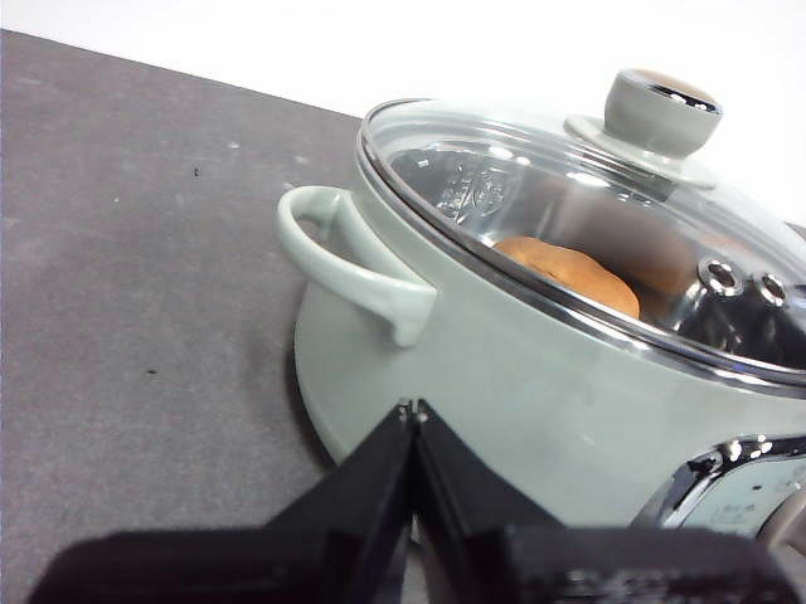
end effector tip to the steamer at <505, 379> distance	5.2 centimetres
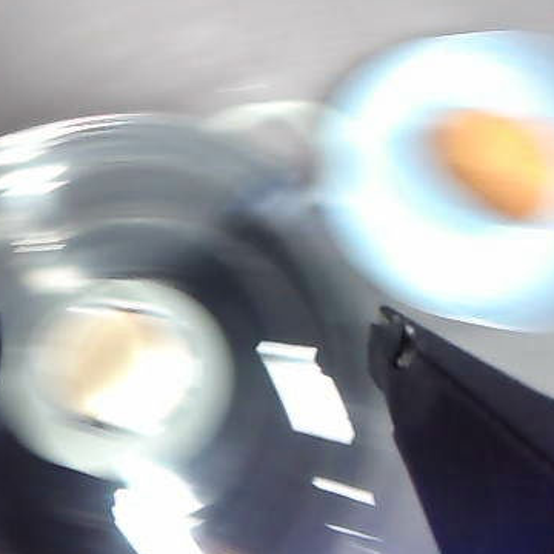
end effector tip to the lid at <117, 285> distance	13.5 centimetres
